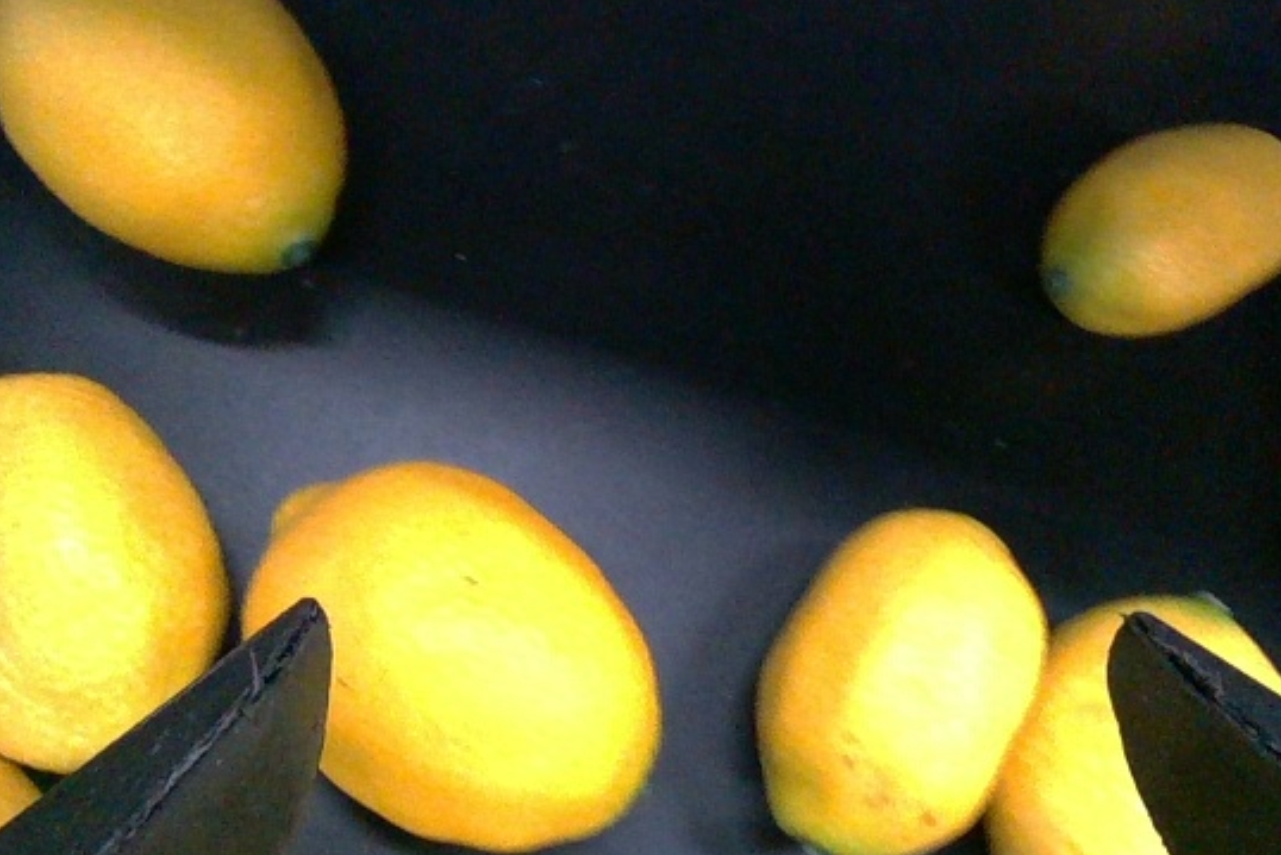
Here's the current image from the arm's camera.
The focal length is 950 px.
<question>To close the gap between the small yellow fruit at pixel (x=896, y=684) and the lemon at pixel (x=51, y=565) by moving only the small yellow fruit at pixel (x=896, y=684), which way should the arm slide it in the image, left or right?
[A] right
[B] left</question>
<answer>[B]</answer>
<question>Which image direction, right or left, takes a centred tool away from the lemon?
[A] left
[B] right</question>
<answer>[B]</answer>
